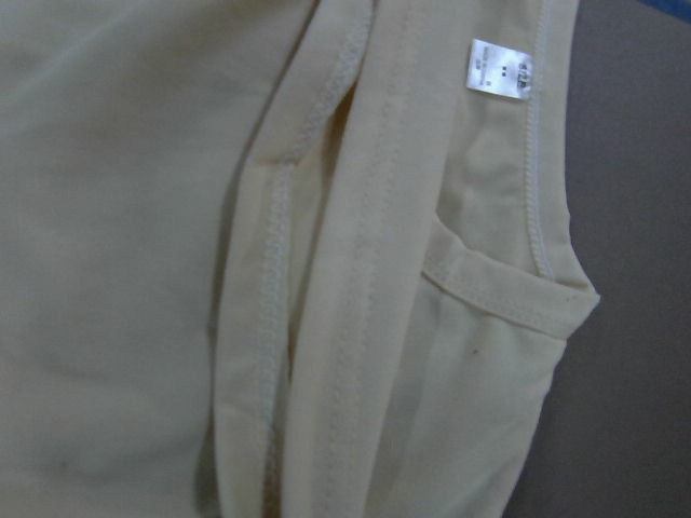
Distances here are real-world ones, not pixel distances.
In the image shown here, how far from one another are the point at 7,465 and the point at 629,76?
10.10 inches

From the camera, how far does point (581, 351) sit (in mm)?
179

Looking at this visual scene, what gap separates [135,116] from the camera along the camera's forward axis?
15.5cm

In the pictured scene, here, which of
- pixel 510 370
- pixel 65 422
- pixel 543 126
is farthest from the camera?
pixel 543 126

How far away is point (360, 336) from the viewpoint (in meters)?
0.16

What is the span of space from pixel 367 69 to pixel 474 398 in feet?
0.38

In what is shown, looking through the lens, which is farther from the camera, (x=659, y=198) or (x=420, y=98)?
(x=659, y=198)

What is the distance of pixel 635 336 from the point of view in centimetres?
18.3

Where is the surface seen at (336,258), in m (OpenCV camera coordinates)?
(-0.003, 0.000, 0.162)

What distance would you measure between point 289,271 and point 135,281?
46mm

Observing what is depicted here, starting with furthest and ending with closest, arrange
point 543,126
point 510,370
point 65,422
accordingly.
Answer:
point 543,126 → point 510,370 → point 65,422

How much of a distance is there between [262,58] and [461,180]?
8.0 cm

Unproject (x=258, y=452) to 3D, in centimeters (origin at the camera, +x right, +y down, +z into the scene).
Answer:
(-2.6, 5.7, 14.6)

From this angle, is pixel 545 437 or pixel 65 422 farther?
pixel 545 437

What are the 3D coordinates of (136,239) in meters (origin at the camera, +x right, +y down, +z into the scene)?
(-0.064, -0.006, 0.151)

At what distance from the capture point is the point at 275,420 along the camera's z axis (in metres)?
0.15

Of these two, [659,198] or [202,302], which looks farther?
[659,198]

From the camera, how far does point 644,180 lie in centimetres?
19.7

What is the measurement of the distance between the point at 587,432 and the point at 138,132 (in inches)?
7.06

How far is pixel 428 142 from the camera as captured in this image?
171 millimetres

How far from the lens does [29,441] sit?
0.14 m

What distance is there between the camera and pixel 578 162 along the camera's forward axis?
0.634 ft

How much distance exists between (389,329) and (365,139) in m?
0.06
